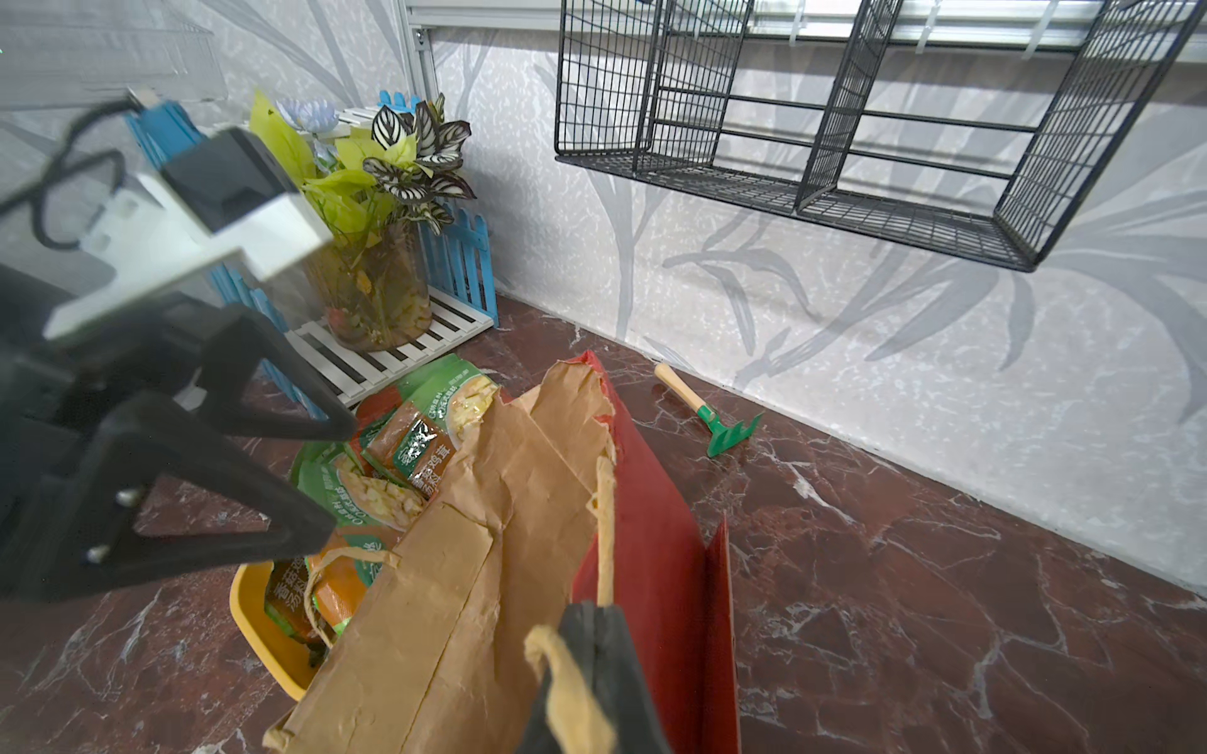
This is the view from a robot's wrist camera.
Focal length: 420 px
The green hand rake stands 0.9 inches high.
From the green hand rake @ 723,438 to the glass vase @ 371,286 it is 19.8 inches.
